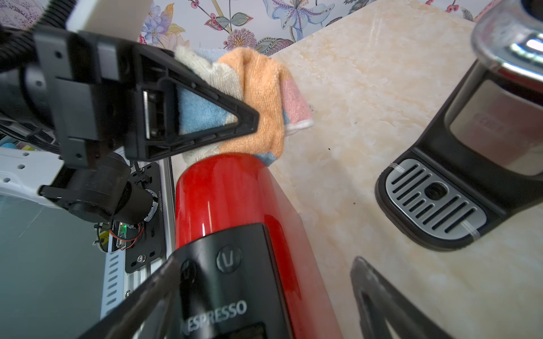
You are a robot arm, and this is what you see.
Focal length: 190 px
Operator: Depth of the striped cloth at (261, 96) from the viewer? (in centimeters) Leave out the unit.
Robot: 12.4
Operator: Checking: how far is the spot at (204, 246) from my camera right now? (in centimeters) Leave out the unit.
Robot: 9.8
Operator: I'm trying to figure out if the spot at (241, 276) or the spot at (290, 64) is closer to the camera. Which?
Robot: spot at (241, 276)
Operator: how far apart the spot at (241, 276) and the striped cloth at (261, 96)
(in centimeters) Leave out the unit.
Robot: 9.7
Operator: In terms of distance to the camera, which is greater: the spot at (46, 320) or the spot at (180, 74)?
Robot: spot at (46, 320)
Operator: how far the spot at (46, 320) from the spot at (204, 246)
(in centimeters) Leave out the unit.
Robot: 45.5
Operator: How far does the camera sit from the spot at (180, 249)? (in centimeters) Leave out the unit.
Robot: 10.2
